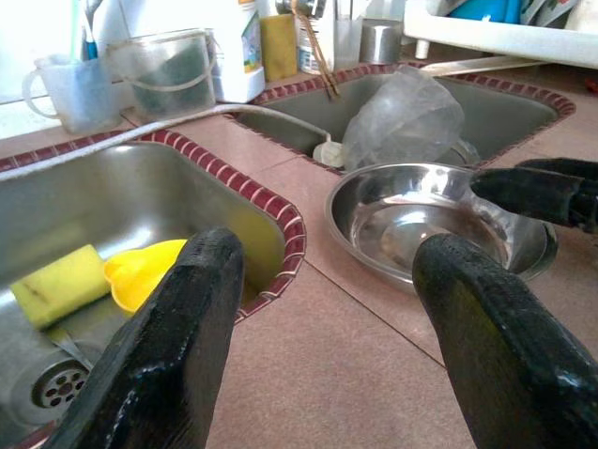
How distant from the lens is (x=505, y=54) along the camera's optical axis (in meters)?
0.584

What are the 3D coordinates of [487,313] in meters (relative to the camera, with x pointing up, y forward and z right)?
(-0.016, 0.068, 0.034)

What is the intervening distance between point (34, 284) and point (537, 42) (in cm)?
72.7

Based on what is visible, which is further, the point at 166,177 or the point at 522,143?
the point at 166,177

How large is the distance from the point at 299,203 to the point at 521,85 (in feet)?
1.577

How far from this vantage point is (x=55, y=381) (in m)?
0.366

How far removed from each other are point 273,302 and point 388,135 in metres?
0.448

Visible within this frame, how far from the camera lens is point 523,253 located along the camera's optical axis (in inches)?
9.55

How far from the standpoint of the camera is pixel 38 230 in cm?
42.2

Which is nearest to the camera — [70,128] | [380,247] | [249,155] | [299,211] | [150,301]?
[150,301]

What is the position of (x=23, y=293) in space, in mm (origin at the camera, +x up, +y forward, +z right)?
(-76, 414, -301)

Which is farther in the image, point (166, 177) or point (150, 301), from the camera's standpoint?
point (166, 177)

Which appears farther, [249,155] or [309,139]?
[309,139]

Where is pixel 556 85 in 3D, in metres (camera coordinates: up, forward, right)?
(0.213, 0.571, 0.393)

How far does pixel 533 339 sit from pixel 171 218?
1.523 ft

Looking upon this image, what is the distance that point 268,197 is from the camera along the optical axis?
1.077 feet

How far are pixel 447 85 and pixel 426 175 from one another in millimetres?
422

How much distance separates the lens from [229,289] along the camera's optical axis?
0.088m

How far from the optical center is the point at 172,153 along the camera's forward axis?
1.420ft

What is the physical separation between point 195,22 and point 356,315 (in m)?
0.435

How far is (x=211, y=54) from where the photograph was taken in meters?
0.483

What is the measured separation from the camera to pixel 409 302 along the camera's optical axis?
223 mm

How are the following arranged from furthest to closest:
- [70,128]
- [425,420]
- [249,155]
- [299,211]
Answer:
[70,128]
[249,155]
[299,211]
[425,420]
